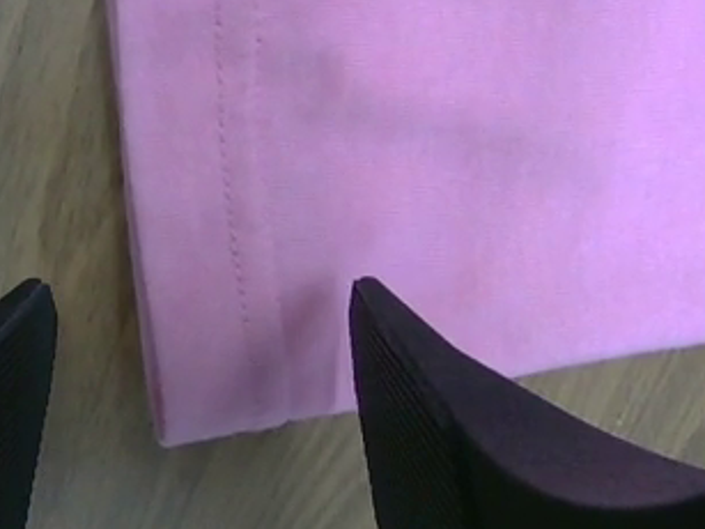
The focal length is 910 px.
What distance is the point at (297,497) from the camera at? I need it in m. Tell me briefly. The point at (297,497) has a depth from the camera of 0.183 m.
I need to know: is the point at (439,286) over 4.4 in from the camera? yes
